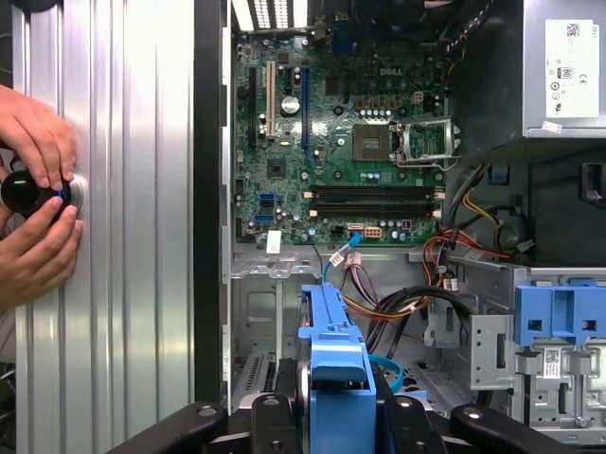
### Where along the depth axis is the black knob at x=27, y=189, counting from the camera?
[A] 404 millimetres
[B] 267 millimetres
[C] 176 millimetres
A

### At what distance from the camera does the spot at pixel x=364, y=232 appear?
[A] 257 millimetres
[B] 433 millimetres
B

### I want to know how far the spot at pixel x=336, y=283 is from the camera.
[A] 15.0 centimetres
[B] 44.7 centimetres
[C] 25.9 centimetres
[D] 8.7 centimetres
B

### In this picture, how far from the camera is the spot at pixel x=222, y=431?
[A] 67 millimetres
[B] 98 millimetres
B

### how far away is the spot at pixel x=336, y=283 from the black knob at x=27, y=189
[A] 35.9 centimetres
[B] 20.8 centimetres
A

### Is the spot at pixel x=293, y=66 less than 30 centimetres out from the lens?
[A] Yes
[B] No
B

